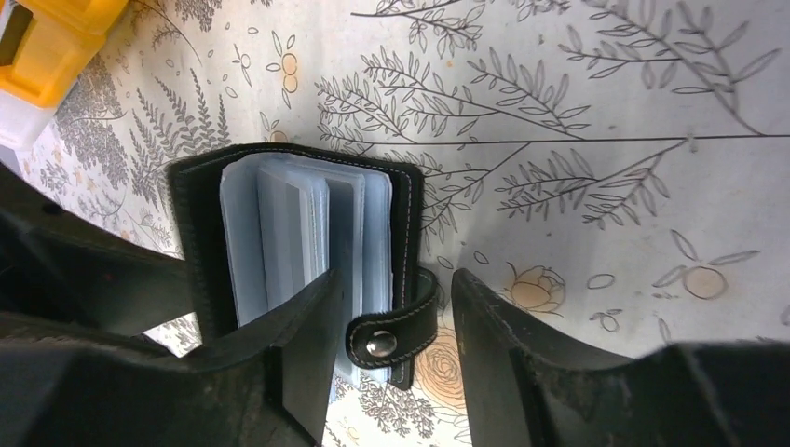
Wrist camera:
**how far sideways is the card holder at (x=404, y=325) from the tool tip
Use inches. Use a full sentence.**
Measured sideways from the fingers, the position of the card holder at (x=404, y=325) is 0.1 inches to the right.

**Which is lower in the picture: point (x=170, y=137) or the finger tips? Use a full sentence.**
In the picture, the finger tips appear lower than point (x=170, y=137).

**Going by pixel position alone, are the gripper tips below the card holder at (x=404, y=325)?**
No.

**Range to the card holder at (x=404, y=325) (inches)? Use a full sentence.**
In this image, the depth of the card holder at (x=404, y=325) is roughly 5.1 inches.

